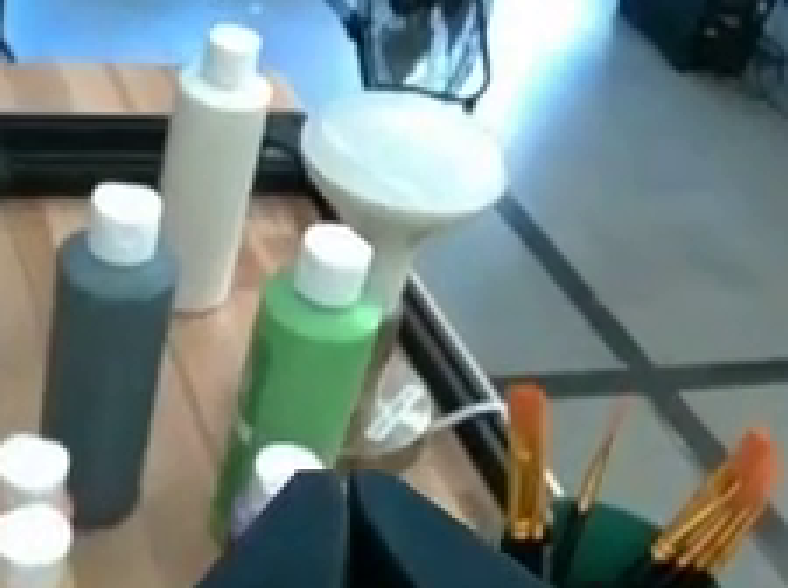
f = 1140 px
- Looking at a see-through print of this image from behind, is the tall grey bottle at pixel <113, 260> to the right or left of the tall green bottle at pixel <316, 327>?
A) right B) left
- A
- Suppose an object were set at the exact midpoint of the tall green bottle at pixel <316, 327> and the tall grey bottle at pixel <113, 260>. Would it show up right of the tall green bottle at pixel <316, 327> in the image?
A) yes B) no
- B
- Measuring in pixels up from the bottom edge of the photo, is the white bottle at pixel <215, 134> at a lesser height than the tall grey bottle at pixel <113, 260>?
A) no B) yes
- A
